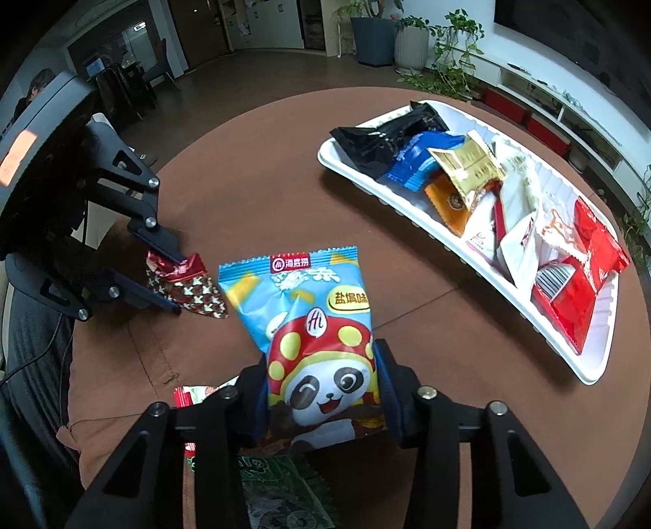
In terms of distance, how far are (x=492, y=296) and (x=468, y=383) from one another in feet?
0.187

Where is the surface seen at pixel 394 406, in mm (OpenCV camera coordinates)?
(21, 38, 68)

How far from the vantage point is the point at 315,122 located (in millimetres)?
237

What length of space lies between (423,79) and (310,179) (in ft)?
6.808

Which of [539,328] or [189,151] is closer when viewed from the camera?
[539,328]

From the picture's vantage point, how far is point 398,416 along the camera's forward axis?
63mm

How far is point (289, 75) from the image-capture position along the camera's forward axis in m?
1.648

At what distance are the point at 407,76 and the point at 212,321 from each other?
2219 millimetres

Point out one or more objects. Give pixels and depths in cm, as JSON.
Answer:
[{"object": "table", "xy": [252, 155], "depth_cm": 21.4}, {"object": "blue bag", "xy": [313, 338], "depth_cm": 8.6}, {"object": "white tray", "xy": [453, 242], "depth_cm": 12.0}]

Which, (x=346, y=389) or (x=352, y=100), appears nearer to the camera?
(x=346, y=389)

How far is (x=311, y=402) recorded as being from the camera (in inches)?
3.07

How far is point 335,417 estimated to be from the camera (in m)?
0.080

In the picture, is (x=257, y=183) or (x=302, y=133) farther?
(x=302, y=133)

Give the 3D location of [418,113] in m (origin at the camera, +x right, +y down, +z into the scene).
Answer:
(0.085, -0.157, 0.181)

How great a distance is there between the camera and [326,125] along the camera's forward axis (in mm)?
231

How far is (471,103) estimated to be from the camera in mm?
1199

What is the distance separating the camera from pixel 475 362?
0.374 feet

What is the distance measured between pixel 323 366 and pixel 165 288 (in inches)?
4.78
